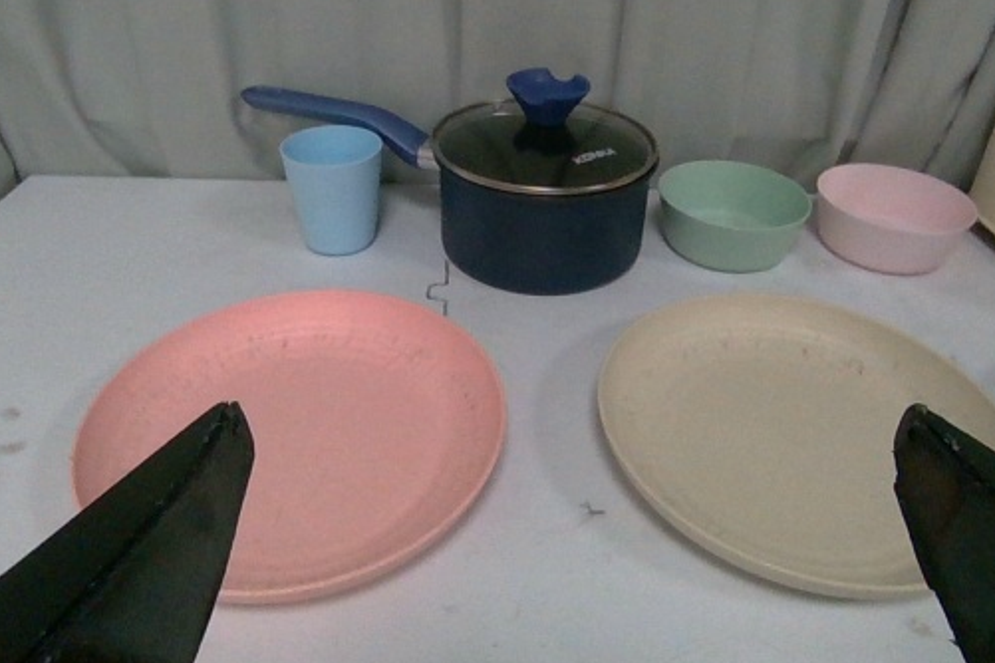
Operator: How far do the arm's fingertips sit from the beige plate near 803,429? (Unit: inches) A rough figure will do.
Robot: 16 inches, roughly.
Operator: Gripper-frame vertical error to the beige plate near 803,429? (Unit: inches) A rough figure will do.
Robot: Go 10 inches down.
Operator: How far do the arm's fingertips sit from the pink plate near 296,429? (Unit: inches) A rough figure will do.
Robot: 15 inches, roughly.
